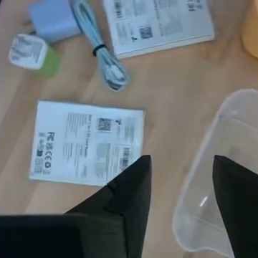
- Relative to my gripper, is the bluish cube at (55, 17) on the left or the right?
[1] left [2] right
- 1
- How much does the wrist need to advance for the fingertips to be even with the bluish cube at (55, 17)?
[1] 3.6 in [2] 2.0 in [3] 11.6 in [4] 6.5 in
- 4
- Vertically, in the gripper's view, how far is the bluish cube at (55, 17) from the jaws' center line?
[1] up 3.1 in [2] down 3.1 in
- 1
